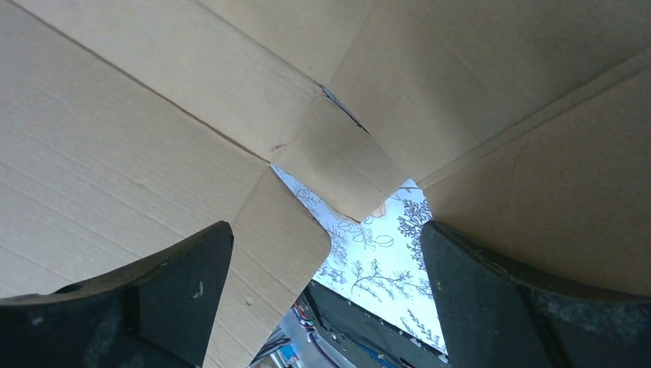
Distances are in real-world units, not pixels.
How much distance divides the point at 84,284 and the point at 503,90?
0.417ft

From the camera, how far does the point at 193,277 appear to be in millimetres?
107

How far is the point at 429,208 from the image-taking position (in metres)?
0.148

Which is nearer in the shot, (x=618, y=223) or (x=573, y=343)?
(x=573, y=343)

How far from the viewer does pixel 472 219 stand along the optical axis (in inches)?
5.07

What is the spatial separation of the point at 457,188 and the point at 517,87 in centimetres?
4.5

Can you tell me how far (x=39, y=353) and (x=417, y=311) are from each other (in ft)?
0.660

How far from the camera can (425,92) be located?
12.3cm

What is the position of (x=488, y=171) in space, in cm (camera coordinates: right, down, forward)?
(5.7, -0.6, 11.7)

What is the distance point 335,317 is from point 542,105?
33.7cm

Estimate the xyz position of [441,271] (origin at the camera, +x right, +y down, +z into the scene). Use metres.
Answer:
(0.042, 0.031, 0.124)

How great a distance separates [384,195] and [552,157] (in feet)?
0.318

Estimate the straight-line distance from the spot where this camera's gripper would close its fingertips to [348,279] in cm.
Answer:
15.5

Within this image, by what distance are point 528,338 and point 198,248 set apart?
96mm

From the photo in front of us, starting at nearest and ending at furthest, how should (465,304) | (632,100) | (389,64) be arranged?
(632,100) → (465,304) → (389,64)

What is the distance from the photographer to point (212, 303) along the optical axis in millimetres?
123

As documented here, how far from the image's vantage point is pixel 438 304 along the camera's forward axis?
0.419 ft

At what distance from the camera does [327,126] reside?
17.3 cm

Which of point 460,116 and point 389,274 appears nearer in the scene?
point 460,116

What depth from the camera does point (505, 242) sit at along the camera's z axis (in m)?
0.119

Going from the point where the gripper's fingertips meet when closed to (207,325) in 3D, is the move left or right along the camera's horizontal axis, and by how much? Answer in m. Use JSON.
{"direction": "left", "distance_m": 0.043}

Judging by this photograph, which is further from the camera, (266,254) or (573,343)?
(266,254)

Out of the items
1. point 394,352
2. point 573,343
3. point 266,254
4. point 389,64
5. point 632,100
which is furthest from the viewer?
point 394,352

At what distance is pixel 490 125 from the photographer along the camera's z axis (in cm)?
11.0

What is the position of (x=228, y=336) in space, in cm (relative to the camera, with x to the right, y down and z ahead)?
(-6.4, 9.4, 21.0)

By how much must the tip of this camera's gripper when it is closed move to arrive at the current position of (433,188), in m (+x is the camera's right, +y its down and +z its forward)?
(0.046, -0.018, -0.006)

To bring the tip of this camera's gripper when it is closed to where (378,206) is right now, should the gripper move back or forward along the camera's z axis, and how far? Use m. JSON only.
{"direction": "forward", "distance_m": 0.047}
